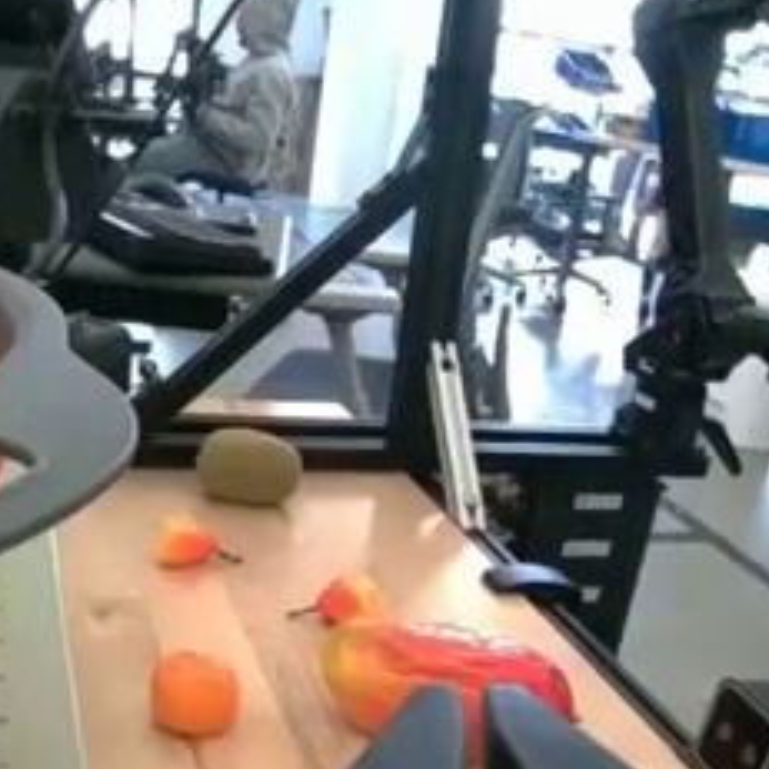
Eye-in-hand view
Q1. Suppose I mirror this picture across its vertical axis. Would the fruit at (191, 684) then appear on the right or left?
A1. right

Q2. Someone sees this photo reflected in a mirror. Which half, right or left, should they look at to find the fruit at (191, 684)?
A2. right

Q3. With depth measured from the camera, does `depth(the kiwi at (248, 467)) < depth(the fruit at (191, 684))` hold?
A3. no

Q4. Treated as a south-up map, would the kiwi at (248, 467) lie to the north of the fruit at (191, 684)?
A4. no

